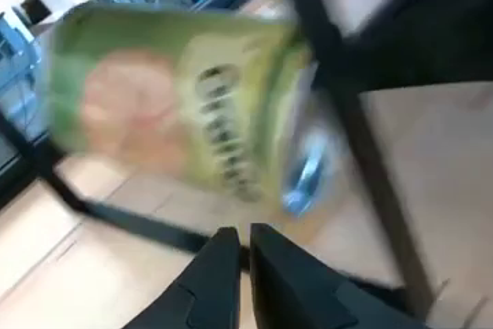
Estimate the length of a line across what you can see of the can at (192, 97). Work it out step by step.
True span ~ 5.9 cm
Edges: (172, 176), (214, 12)
Span in pixels = sqrt((214 - 172)**2 + (176 - 12)**2) = 169 px
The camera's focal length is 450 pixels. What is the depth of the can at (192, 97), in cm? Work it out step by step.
Depth = focal length * true span / span in pixels = 450 * 5.9 / 169 = 15.7 cm
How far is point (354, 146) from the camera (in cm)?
9.1
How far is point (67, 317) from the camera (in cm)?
19.4
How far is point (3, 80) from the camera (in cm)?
291.2
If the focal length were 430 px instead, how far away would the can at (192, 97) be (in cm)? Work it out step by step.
Depth = focal length * true span / span in pixels = 430 * 5.9 / 169 = 15.0 cm
